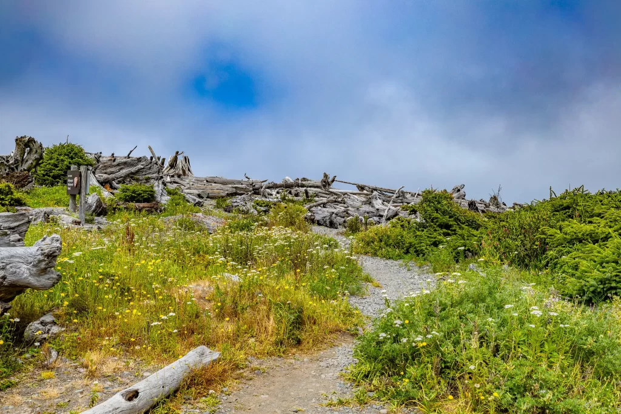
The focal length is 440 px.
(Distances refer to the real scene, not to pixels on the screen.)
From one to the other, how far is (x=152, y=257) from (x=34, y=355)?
4.42 m

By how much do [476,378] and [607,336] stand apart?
86.2 inches

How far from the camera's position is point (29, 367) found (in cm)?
622

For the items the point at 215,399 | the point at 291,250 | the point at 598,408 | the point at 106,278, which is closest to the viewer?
the point at 598,408

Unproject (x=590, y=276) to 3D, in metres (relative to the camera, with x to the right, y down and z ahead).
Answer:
(5.89, 1.46, 9.20)

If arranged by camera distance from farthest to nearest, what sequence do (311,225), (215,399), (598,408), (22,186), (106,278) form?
1. (22,186)
2. (311,225)
3. (106,278)
4. (215,399)
5. (598,408)

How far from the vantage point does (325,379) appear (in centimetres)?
628

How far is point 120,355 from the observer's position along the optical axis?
21.6 feet

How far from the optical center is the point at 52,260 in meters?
6.73

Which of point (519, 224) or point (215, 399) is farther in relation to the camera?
point (519, 224)

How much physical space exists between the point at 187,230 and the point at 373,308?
9.23 metres

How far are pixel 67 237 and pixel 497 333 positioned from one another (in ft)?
36.1

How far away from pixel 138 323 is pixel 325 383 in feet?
10.6

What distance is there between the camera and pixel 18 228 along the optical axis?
8.50 metres

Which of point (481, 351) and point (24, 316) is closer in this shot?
point (481, 351)

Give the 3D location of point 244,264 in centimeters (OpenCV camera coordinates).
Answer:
(-171, 150, 1134)

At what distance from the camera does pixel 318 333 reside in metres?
7.54

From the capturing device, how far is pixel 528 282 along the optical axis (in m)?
10.2

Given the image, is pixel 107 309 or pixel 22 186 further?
pixel 22 186

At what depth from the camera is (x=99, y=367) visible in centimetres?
623

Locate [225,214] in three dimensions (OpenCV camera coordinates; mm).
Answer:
(-4255, 397, 21984)

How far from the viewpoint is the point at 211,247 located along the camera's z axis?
1220 centimetres

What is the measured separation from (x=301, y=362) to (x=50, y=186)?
80.1ft
